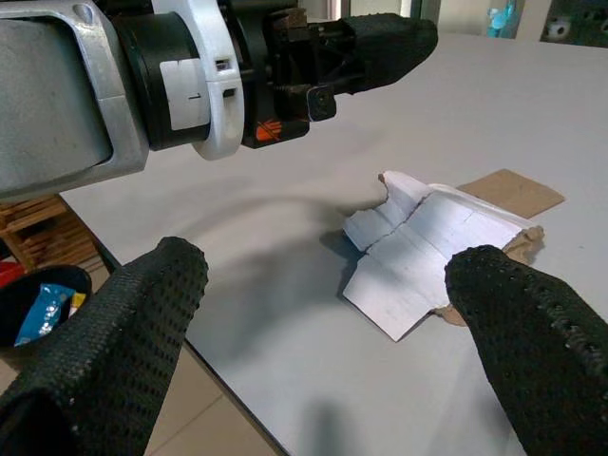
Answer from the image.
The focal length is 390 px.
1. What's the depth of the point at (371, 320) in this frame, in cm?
20.5
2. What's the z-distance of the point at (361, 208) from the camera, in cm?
28.5
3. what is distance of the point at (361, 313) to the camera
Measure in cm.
21.1
